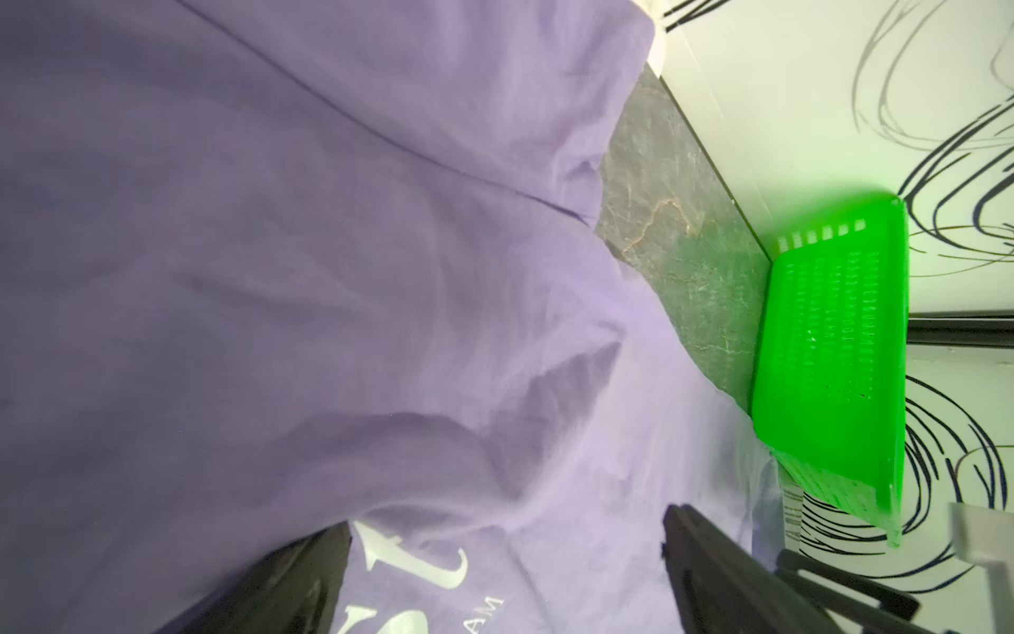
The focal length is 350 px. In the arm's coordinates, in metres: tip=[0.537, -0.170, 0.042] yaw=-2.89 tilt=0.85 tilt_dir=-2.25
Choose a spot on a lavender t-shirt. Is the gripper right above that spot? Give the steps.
Lavender t-shirt: pixel (325, 320)
Spot straight below the gripper: (443, 483)
Offset right in the picture ≈ -0.036 m
Offset up in the picture ≈ 0.050 m
Picture right, in the arm's axes = (cos(yaw), sin(yaw)) = (cos(-2.89), sin(-2.89)) = (-0.969, -0.249)
Picture up, in the arm's axes = (-sin(yaw), cos(yaw)) = (0.249, -0.969)
Move = offset right * picture right + offset up * picture up = -0.036 * (-0.969, -0.249) + 0.050 * (0.249, -0.969) = (0.047, -0.039) m
New position = tip + move = (0.537, -0.170) + (0.047, -0.039) = (0.584, -0.209) m
Distance to move = sqrt(0.047^2 + (-0.039)^2) = 0.061 m
Lined up (within 0.02 m)? 0.061 >= 0.02, so no
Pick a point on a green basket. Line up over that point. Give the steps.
Green basket: pixel (829, 390)
Spot straight below the gripper: (443, 483)
Offset right in the picture ≈ 0.335 m
Offset up in the picture ≈ -0.007 m (measured parallel to the ground, though from here the point appears above the landing spot)
Picture right, in the arm's axes = (cos(yaw), sin(yaw)) = (cos(-2.89), sin(-2.89)) = (-0.969, -0.249)
Picture up, in the arm's axes = (-sin(yaw), cos(yaw)) = (0.249, -0.969)
Move = offset right * picture right + offset up * picture up = 0.335 * (-0.969, -0.249) + (-0.007) * (0.249, -0.969) = (-0.326, -0.077) m
New position = tip + move = (0.537, -0.170) + (-0.326, -0.077) = (0.211, -0.247) m
Distance to move = sqrt((-0.326)^2 + (-0.077)^2) = 0.335 m
Lined up to begin with (within 0.02 m)? 0.335 >= 0.02, so no
